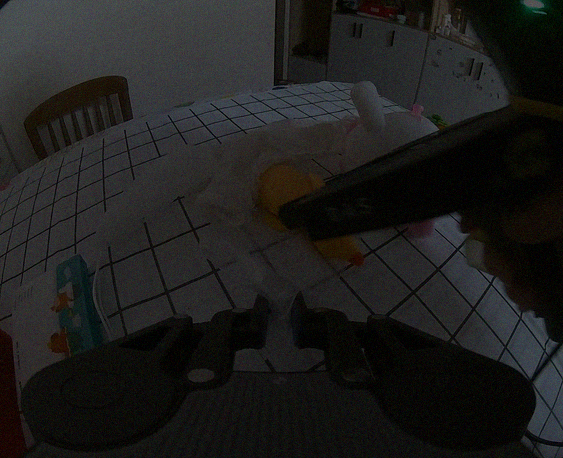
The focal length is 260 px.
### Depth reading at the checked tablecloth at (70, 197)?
23.4 centimetres

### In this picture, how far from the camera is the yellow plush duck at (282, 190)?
19.6 centimetres

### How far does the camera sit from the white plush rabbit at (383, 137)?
17.9 centimetres

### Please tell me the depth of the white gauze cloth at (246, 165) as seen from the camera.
21.5 centimetres

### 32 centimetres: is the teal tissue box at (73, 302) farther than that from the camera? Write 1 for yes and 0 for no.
0

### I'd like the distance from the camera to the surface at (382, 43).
156.8 centimetres

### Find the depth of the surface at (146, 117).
37.0 centimetres

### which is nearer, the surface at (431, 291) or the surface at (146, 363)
the surface at (146, 363)

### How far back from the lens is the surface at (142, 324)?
14.9 centimetres

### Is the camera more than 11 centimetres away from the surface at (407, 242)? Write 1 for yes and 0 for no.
1

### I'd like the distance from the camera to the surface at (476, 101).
123.2 centimetres

